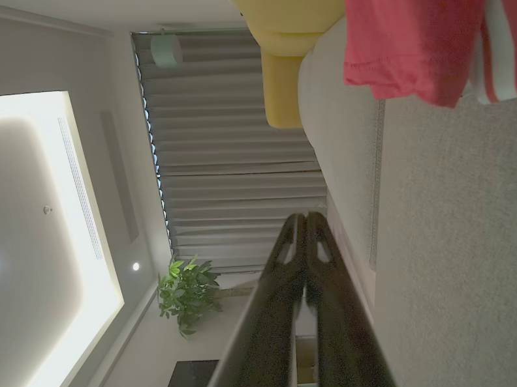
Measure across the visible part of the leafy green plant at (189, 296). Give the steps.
Real span ≈ 59.2 cm
Edges: (159, 300), (215, 293)
Span in pixels = sqrt((215 - 159)^2 + (300 - 293)^2) = 56 px
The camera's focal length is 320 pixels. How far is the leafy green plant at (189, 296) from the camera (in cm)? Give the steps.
Depth = focal length * real span / span in pixels = 320 * 59.2 / 56 = 338.3 cm
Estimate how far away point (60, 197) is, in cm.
283.0
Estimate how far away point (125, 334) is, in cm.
335.8
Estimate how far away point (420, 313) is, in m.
0.264
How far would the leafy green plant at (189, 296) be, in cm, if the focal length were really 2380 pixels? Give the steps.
Depth = focal length * real span / span in pixels = 2380 * 59.2 / 56 = 2516.0 cm
